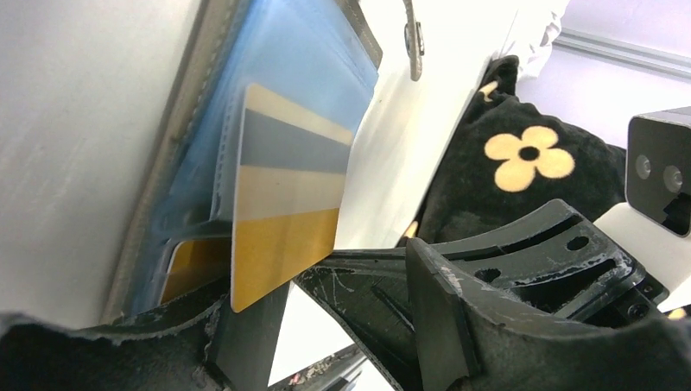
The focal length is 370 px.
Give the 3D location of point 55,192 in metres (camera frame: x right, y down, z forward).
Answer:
(-0.051, -0.001, 0.066)

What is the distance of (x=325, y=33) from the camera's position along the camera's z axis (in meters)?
0.11

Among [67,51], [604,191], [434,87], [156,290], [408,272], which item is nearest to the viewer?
[67,51]

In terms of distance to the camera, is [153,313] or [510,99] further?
[510,99]

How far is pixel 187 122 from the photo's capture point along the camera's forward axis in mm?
83

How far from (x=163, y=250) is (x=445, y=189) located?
0.45m

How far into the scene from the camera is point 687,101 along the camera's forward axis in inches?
28.76

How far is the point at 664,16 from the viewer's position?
2.160ft

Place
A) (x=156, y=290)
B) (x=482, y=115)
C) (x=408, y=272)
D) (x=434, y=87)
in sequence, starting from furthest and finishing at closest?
(x=482, y=115)
(x=434, y=87)
(x=408, y=272)
(x=156, y=290)

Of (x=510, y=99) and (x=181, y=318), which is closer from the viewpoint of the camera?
(x=181, y=318)

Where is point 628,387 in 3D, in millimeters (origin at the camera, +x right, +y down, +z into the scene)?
(28, 19, 37)

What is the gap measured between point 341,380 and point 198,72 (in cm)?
43.4

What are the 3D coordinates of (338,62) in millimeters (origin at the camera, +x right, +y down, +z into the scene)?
(-2, -44, 123)

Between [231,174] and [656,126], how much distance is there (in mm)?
151

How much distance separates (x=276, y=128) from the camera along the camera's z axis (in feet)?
0.33

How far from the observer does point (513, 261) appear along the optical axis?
13.8 cm

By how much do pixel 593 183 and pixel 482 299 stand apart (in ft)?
1.53

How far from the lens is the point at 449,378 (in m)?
0.09

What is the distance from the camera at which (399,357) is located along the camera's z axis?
0.513ft

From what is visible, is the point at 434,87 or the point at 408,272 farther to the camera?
the point at 434,87

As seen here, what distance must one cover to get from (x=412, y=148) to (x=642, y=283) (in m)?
0.22

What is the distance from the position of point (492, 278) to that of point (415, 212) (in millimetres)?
364

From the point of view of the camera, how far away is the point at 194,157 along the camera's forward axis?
3.46 inches
